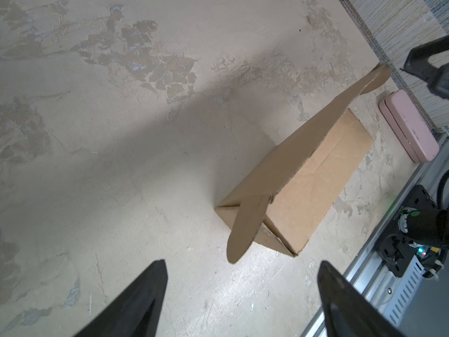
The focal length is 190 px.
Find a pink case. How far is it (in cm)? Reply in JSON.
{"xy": [396, 107], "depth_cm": 42.4}
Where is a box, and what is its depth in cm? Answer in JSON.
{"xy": [320, 173], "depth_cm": 16.7}
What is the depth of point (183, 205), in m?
0.273
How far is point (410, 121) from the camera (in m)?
0.427
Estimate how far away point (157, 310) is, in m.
0.087
